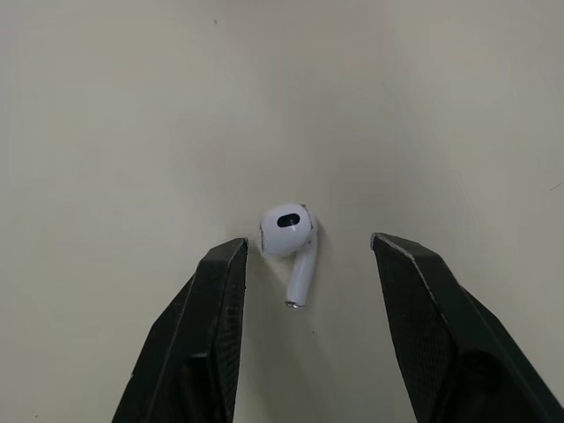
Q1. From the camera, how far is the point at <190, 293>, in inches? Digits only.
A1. 2.8

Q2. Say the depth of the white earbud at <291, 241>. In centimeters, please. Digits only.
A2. 9.6

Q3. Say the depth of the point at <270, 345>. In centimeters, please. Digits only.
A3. 10.1

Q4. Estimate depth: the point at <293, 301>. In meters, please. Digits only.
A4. 0.101

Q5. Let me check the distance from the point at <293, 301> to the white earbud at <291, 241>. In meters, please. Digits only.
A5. 0.019

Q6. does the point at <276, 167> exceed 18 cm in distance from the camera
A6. nope

